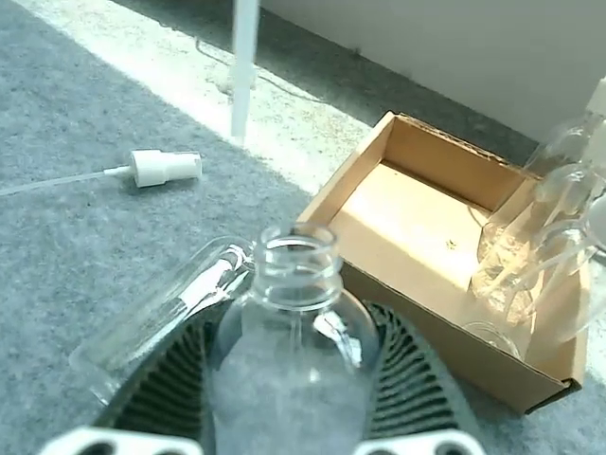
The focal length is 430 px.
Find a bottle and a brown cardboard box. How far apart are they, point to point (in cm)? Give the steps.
Bottle: pixel (295, 348), depth: about 10.2 cm
Brown cardboard box: pixel (407, 203), depth: about 31.3 cm
Offset across the image: about 8.7 cm
Depth offset = 31.3 - 10.2 = 21.1 cm
Distance = sqrt(offset across the image^2 + depth offset^2) = sqrt(8.7^2 + 21.1^2) = 22.8 cm
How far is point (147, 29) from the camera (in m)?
0.416
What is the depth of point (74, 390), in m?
0.185
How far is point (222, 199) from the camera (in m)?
0.281
